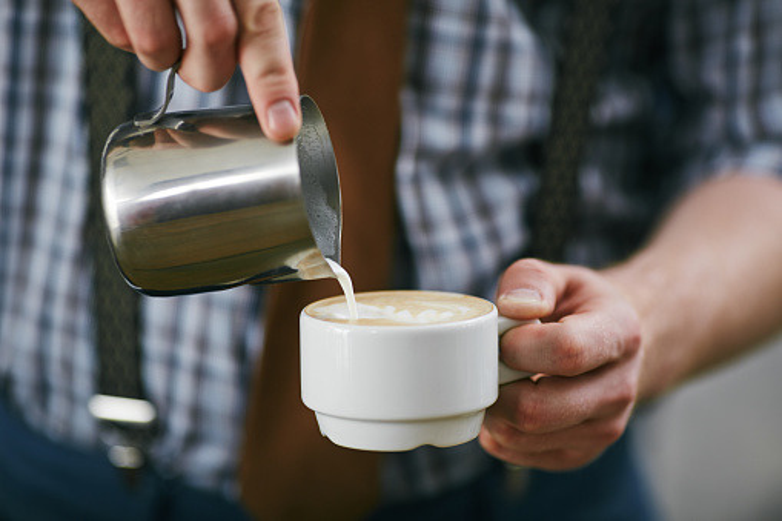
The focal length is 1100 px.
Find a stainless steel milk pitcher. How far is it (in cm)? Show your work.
Pixel: (218, 200)
Opposite edges: (105, 197), (338, 203)
Size in the image = √((338 − 105)² + (203 − 197)²) = 233 px
Real size ≈ 9.7 cm
Depth = focal length × real size ÷ size in the image = 1100 × 9.7 ÷ 233 = 45.8 cm
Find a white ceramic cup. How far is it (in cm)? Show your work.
Pixel: (403, 377)
Opposite edges: (301, 386), (527, 374)
Size in the image = √((527 − 301)² + (386 − 374)²) = 226 px
Real size ≈ 9.5 cm
Depth = focal length × real size ÷ size in the image = 1100 × 9.5 ÷ 226 = 46.2 cm
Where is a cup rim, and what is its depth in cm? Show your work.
Pixel: (400, 326)
Opposite edges: (300, 314), (497, 309)
Size in the image = √((497 − 300)² + (314 − 309)²) = 197 px
Real size ≈ 8.5 cm
Depth = focal length × real size ÷ size in the image = 1100 × 8.5 ÷ 197 = 47.5 cm
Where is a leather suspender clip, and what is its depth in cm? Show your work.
Pixel: (125, 429)
Opposite edges: (114, 397), (132, 483)
Size in the image = √((132 − 114)² + (483 − 397)²) = 88 px
Real size ≈ 5.2 cm
Depth = focal length × real size ÷ size in the image = 1100 × 5.2 ÷ 88 = 65.0 cm
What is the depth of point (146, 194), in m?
0.46
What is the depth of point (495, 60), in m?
0.66
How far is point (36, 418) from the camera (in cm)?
70.7
